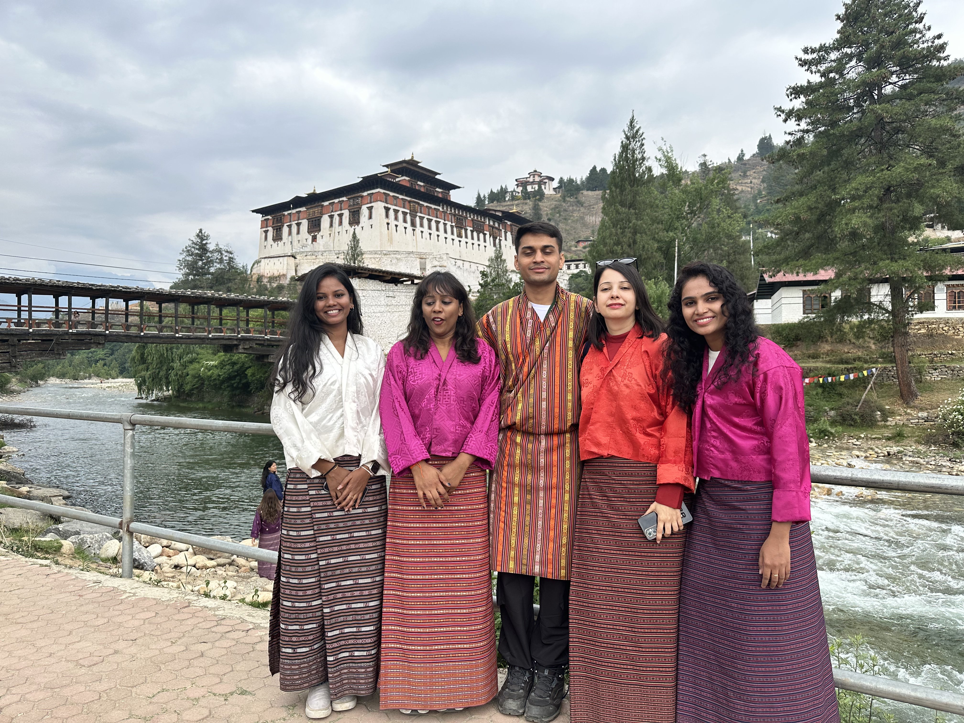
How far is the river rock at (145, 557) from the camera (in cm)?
615.2
